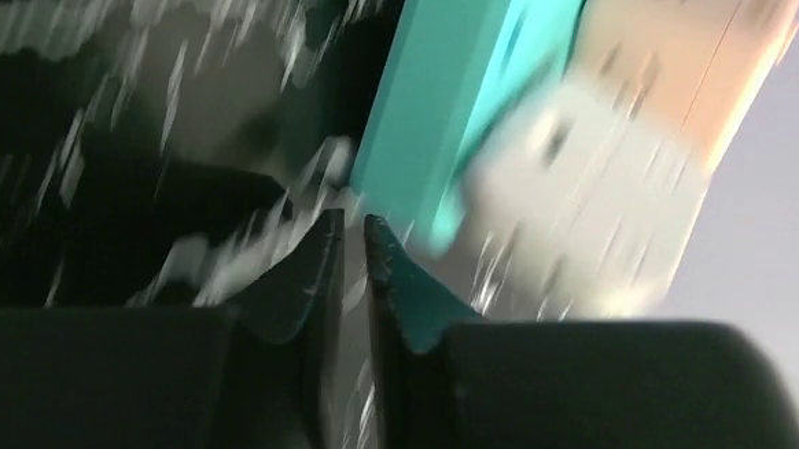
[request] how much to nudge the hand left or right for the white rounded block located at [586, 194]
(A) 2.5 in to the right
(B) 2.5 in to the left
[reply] A
